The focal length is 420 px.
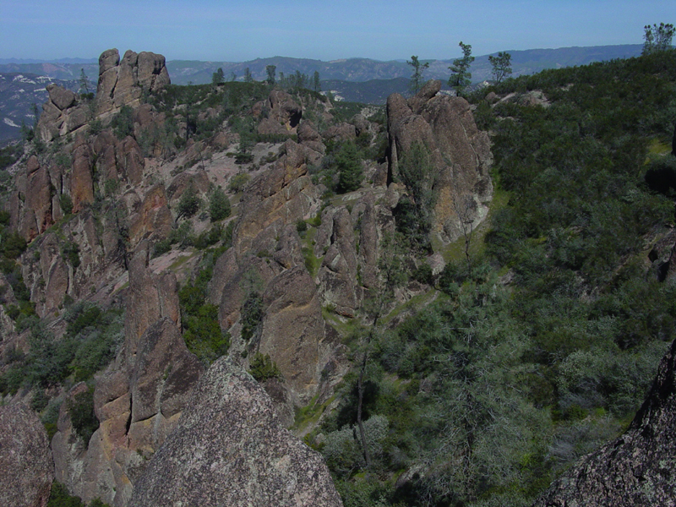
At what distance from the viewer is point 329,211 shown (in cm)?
3869

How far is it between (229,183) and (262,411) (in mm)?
58993

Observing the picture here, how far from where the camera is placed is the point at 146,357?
21047mm

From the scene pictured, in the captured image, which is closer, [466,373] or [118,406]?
[466,373]

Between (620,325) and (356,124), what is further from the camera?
(356,124)

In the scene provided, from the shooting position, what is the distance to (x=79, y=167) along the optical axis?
223 feet

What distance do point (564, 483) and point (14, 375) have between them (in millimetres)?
49798

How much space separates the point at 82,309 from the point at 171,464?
4804 cm

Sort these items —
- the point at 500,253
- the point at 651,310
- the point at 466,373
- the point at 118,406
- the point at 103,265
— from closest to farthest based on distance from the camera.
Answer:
the point at 466,373, the point at 651,310, the point at 118,406, the point at 500,253, the point at 103,265

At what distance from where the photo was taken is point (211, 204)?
5400cm

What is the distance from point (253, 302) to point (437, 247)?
15.4 m

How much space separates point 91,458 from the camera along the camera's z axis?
76.4ft

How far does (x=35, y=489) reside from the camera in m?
16.8

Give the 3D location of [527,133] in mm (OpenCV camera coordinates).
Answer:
(18452, -11630, 40781)

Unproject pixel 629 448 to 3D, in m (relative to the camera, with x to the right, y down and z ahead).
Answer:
(2.96, 1.97, 4.25)

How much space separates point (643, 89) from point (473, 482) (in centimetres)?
4551

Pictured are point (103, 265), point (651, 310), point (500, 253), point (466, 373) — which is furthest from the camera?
point (103, 265)

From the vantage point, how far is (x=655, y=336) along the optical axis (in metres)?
17.7

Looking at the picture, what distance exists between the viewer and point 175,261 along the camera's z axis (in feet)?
159

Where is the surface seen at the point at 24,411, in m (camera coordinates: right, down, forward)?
(-13.14, 6.60, 17.55)

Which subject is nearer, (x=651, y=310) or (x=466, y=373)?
(x=466, y=373)

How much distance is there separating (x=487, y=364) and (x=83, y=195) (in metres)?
73.2

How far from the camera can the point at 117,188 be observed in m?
67.3
